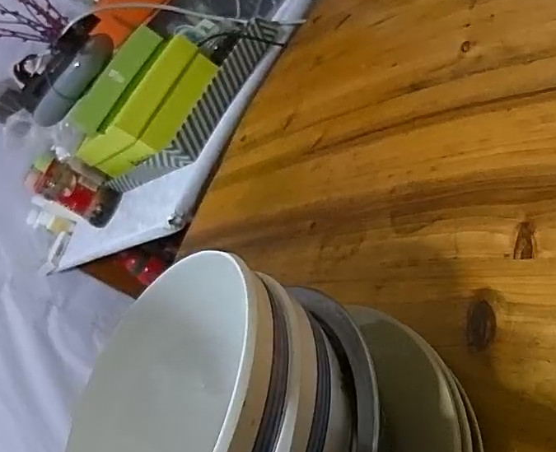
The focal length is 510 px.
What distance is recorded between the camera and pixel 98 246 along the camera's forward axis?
77.6 cm

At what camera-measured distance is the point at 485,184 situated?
223 mm

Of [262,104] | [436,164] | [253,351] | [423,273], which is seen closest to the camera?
[253,351]

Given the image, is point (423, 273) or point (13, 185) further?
point (13, 185)

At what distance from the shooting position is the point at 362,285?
9.83 inches

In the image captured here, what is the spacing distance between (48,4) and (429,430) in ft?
3.390

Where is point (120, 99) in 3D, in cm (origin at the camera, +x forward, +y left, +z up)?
(61.1, 19.9, 16.7)

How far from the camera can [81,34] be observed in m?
0.624

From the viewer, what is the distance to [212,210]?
455 millimetres

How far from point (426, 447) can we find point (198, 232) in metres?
0.346

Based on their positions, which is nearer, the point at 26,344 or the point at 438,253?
the point at 438,253

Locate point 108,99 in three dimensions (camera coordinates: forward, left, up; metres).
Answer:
(0.604, 0.214, 0.167)

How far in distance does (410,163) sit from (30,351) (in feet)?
3.526

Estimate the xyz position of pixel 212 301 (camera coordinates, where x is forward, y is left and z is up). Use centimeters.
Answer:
(15.9, 2.1, -2.4)

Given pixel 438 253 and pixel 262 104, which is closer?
pixel 438 253

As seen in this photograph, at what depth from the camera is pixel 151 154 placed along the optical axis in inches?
24.53

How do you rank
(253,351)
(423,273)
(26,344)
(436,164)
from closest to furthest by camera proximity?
(253,351)
(423,273)
(436,164)
(26,344)

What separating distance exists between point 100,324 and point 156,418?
109.6 cm

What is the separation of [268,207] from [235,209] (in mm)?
51

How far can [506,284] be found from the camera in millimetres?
185

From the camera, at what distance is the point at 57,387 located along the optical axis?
3.580ft

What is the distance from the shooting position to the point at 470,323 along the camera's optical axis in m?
0.187

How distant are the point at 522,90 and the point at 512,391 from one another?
16.2cm
